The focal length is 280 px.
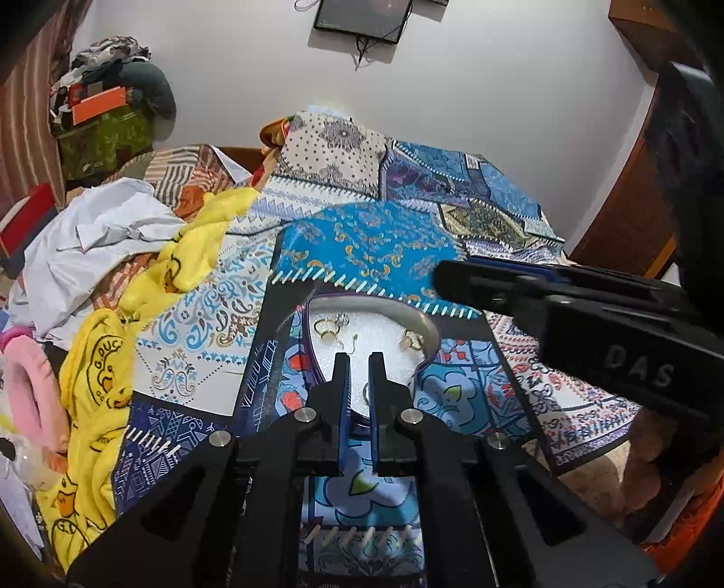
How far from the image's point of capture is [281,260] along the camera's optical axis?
0.253 m

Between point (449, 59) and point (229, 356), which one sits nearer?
point (229, 356)

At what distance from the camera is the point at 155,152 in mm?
692

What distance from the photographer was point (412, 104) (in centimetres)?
118.0

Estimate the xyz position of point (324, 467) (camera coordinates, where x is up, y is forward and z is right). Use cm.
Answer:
(-4.9, 6.6, -1.1)

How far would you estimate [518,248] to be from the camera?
39.6 centimetres

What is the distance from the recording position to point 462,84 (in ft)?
3.544

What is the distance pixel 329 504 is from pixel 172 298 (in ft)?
0.959

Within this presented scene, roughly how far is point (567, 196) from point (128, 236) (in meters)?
2.388

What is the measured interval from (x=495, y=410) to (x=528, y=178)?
183.3cm

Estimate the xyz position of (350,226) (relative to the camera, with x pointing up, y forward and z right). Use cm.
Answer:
(7.3, 30.3, -1.3)

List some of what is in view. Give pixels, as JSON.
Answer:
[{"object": "white foam-lined tray", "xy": [389, 356]}]

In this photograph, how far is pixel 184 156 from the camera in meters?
0.699

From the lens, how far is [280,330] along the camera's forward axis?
206mm

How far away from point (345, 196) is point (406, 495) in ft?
1.599

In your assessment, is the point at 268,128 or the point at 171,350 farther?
the point at 268,128

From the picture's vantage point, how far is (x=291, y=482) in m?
0.053

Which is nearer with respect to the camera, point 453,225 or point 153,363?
point 153,363
